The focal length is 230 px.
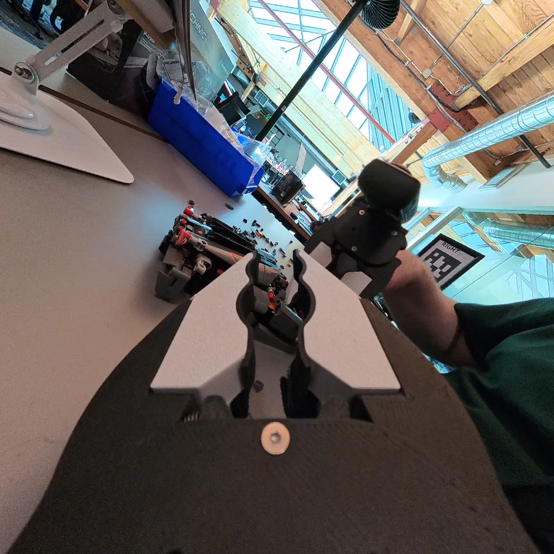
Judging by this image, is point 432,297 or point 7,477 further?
point 432,297

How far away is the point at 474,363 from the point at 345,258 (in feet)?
0.859

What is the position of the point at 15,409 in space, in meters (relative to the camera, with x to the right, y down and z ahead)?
(-0.112, 0.056, 0.099)

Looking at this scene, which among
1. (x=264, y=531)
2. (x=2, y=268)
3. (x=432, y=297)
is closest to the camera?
(x=264, y=531)

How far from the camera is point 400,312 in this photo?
342 millimetres

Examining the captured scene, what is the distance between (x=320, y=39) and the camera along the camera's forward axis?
4914mm

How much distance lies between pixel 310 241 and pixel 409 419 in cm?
22.3

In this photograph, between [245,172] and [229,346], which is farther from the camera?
[245,172]

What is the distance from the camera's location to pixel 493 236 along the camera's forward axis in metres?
3.868

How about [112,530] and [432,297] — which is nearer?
[112,530]

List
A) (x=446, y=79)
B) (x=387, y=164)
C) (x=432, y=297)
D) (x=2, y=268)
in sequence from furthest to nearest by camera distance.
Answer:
(x=446, y=79) → (x=432, y=297) → (x=387, y=164) → (x=2, y=268)

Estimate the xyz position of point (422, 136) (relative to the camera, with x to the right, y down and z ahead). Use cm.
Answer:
(229.2, -220.6, 365.2)

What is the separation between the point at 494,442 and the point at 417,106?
4.794m

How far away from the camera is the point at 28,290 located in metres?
0.134

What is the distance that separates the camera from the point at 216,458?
4.6 cm

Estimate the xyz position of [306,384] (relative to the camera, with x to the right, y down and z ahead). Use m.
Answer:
(0.010, 0.036, 0.077)

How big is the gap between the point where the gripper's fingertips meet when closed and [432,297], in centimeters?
27.7

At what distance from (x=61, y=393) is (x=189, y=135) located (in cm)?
61.6

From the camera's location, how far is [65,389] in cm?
11.6

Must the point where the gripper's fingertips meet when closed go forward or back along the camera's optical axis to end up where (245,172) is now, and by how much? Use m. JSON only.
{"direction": "forward", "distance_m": 0.434}

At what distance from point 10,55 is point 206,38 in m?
0.410

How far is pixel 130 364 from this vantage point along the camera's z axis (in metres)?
0.069

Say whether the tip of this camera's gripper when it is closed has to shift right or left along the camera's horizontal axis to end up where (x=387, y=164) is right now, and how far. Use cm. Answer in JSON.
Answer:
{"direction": "right", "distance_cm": 8.2}

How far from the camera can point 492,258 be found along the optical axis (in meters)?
3.853

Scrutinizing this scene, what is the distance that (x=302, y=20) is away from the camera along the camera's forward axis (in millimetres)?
4781

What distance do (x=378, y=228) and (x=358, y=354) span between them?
207 mm

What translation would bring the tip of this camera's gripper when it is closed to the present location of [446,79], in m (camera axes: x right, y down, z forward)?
(2.476, -2.875, 3.249)
